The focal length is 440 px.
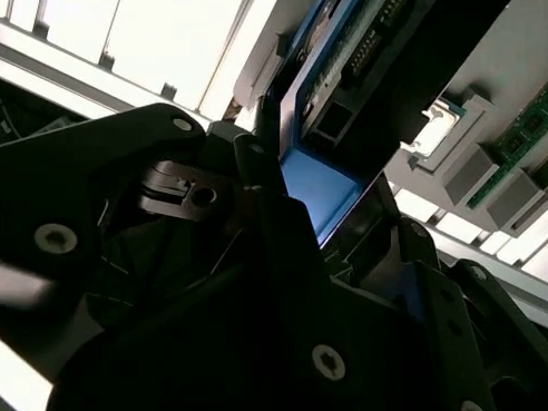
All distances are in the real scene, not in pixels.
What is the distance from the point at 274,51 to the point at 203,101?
0.061 meters

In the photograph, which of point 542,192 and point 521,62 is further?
point 542,192

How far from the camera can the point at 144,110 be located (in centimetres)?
10.6

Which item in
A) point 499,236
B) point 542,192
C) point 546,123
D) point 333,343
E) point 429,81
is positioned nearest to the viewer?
point 333,343

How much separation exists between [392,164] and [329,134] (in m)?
0.179

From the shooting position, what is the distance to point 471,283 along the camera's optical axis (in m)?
0.116

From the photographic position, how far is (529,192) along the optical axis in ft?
0.873

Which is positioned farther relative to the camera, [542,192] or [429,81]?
[542,192]

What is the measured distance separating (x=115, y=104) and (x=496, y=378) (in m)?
0.253

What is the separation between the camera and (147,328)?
0.067 m

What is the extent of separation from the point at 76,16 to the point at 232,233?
0.212 meters

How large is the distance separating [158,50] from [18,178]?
20.3 centimetres

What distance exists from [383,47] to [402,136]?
22mm

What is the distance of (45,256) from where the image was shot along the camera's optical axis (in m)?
0.063

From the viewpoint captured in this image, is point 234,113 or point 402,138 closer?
point 402,138

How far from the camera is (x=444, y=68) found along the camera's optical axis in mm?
97

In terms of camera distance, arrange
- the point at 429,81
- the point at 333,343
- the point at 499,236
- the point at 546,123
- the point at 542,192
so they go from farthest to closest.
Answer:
1. the point at 499,236
2. the point at 542,192
3. the point at 546,123
4. the point at 429,81
5. the point at 333,343

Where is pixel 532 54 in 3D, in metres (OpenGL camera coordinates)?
(0.144, 0.084, -0.237)

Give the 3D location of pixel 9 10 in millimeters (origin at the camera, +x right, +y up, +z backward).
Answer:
(-151, 111, -244)

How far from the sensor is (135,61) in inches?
10.18

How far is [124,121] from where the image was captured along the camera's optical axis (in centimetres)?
9.8

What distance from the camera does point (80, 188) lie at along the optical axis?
0.248 feet

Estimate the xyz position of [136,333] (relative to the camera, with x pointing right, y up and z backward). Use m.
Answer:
(-0.020, -0.019, -0.065)
